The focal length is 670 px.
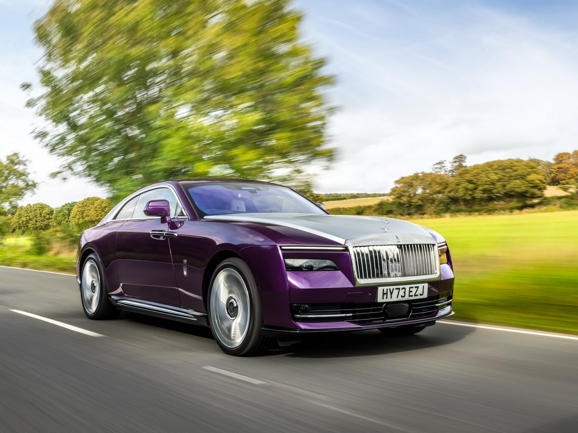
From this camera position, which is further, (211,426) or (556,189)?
(556,189)

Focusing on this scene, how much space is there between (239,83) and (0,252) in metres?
20.0

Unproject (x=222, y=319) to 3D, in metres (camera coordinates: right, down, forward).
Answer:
(-0.56, 0.88, 5.71)

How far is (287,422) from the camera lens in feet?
11.8

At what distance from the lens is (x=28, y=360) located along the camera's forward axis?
18.3 feet

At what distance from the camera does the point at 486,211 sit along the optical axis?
57.4 metres

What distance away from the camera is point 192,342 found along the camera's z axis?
6.28 m

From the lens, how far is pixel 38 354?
19.3 ft

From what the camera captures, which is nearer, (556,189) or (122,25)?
(122,25)

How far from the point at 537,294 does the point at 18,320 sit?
683 centimetres

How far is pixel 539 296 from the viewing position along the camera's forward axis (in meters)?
9.03

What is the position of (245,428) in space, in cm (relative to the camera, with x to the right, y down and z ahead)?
(-23, 112, 353)

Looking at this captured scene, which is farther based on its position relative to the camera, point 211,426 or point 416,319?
point 416,319

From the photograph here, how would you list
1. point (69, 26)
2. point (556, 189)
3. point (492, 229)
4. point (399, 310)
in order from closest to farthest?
point (399, 310), point (69, 26), point (492, 229), point (556, 189)

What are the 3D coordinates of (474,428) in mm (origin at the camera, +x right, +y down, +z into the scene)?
(959, 1096, 3402)

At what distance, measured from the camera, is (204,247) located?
5897 mm

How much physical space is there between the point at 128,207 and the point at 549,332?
4812 mm

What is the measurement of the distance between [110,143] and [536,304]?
42.4 ft

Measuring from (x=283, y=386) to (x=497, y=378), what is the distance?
1464 millimetres

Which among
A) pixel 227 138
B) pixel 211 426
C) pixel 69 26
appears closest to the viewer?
pixel 211 426

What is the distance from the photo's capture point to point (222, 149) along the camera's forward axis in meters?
16.2

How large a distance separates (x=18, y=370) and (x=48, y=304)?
4.90 m

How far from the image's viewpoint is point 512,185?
62.0 metres
